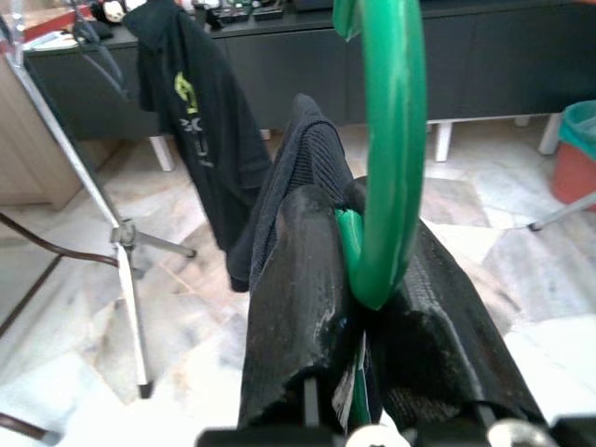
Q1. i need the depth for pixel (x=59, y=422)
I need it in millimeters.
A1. Around 837mm.

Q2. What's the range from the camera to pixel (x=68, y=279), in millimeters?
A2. 1173mm from the camera.

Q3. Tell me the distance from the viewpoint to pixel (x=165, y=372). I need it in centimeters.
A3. Close to 90.2cm.

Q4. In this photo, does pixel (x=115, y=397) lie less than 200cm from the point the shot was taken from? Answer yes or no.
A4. Yes

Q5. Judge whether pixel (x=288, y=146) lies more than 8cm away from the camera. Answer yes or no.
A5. Yes

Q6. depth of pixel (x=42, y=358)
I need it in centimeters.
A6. 96.5cm or so.

